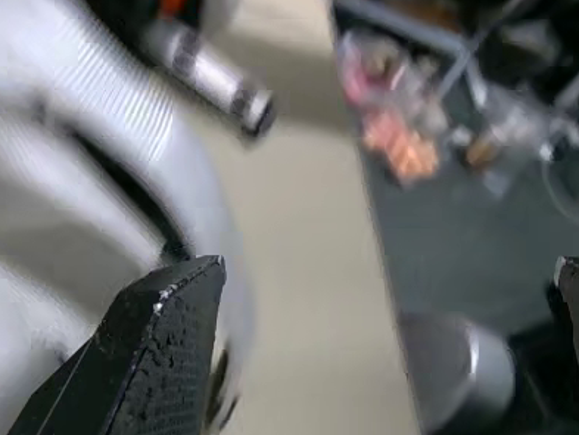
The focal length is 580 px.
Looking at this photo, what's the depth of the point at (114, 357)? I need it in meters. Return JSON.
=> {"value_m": 0.069}
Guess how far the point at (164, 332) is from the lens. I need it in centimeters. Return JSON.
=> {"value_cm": 7.5}
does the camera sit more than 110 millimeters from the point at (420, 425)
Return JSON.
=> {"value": true}
